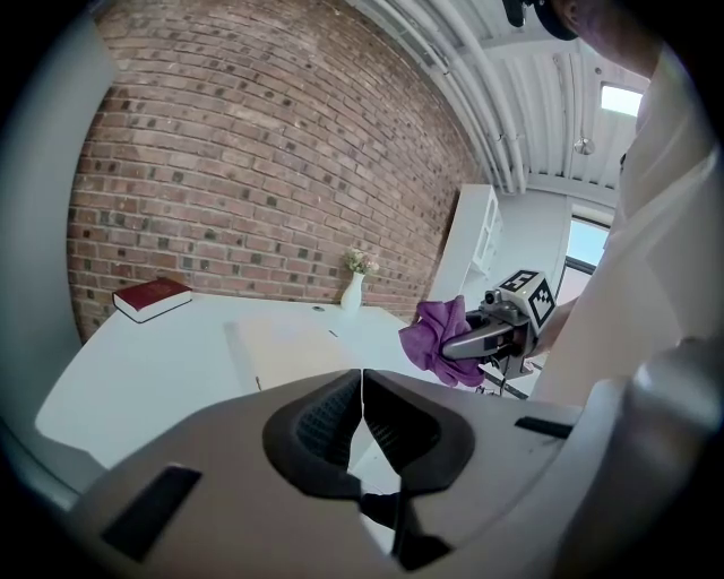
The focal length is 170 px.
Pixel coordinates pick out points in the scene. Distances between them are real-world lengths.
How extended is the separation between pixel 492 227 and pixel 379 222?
1.183 meters

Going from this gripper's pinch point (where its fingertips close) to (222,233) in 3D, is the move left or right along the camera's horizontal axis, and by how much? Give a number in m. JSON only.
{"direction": "left", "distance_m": 0.549}

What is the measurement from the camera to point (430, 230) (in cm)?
131.2

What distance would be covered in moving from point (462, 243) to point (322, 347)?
4.454 ft

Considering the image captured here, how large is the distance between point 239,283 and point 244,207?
1.021 feet

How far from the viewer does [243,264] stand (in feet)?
2.047

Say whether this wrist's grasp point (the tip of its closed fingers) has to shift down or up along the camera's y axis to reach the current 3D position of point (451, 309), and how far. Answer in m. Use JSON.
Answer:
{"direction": "up", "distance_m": 0.025}

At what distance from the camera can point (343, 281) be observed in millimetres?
964

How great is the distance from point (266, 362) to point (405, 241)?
43.14 inches

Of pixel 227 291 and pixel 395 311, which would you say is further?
pixel 395 311

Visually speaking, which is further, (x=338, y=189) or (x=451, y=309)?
(x=338, y=189)

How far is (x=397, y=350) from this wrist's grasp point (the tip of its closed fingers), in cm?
60.2

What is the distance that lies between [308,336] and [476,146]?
7.729ft

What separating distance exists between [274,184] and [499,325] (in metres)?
0.820

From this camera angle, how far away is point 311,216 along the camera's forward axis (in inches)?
28.85

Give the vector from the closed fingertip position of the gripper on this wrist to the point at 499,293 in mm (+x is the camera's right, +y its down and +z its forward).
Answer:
(208, -44, 121)

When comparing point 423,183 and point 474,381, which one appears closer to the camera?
point 474,381

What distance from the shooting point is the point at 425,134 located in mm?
937

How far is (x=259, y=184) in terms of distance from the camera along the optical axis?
0.556 metres

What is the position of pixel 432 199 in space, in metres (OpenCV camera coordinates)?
(0.545, -0.694, 1.207)

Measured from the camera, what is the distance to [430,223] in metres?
1.284

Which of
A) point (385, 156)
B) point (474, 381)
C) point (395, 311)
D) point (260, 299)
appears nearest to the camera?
point (474, 381)

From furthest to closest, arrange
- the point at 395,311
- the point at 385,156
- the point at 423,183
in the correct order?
the point at 395,311, the point at 423,183, the point at 385,156

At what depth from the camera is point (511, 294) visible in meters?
0.201

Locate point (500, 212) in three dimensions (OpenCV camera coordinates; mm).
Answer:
(1852, -1026, 1842)

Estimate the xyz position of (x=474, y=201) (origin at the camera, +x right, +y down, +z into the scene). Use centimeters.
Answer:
(94.5, -73.3, 122.1)

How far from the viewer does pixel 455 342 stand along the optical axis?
201 mm
